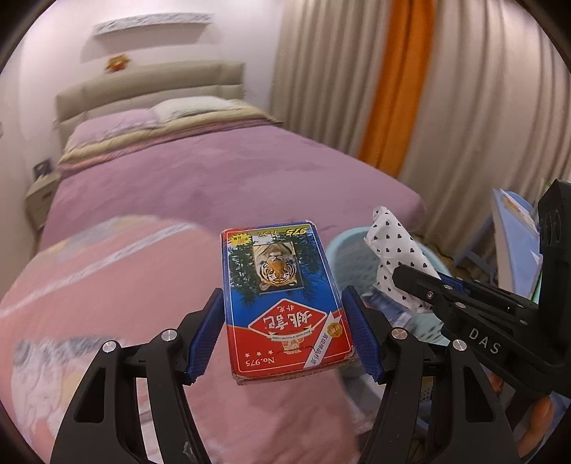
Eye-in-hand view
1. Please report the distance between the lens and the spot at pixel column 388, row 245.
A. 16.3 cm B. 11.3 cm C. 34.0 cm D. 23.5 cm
A. 16.3 cm
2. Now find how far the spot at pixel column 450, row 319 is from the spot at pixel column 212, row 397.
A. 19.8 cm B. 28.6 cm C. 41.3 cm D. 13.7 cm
A. 19.8 cm
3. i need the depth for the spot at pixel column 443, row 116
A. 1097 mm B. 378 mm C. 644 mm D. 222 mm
A. 1097 mm
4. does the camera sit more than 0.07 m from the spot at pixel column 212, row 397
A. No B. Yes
B. Yes
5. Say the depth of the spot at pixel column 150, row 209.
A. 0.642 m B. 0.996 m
A. 0.642 m
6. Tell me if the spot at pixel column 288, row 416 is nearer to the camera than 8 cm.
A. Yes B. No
B. No
